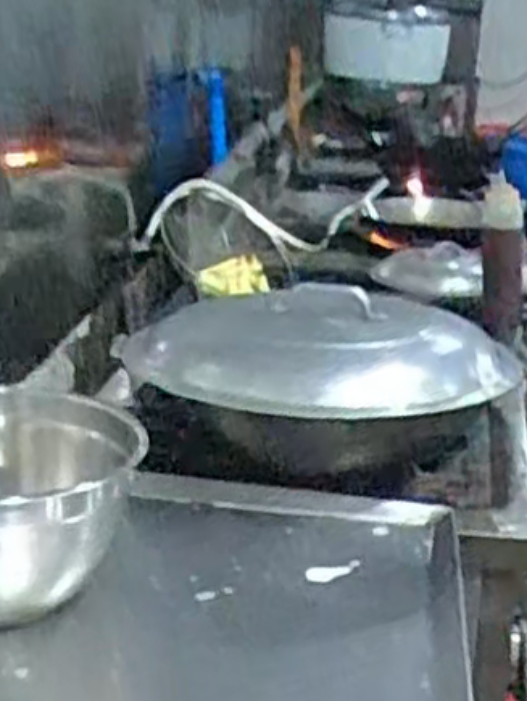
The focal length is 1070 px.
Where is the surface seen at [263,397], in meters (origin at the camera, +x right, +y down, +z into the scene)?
(0.000, 0.047, 1.066)

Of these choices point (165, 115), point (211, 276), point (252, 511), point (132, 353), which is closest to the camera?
point (252, 511)

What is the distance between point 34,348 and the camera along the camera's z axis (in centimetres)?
219.1

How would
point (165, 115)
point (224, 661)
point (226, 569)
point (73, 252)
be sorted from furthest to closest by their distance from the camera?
1. point (165, 115)
2. point (73, 252)
3. point (226, 569)
4. point (224, 661)

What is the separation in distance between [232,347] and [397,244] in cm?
100.9

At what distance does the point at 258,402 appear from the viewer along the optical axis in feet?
3.515

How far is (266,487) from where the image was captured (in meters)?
1.098

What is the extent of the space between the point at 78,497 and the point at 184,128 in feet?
7.052

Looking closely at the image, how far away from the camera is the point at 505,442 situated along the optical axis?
133.5cm

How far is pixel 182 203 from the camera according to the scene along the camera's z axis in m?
1.903

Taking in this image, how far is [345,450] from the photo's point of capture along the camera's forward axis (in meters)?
1.154

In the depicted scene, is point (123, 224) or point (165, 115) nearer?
point (123, 224)

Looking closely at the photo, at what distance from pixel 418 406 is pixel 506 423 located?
13.44 inches

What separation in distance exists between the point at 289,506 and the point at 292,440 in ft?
0.248

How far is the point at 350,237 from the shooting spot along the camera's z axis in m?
2.190

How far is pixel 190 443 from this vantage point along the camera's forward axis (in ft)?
3.617

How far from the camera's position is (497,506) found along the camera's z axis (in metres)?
1.118

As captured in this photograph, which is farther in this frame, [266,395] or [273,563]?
[266,395]

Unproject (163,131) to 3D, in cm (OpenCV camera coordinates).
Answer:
(-25.2, -55.3, 284.6)

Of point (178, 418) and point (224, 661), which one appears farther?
point (178, 418)

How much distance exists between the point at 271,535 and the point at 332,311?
307 millimetres

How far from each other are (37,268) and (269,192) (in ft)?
2.326

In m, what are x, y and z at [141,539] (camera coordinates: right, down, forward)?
(-0.115, 0.177, 0.997)
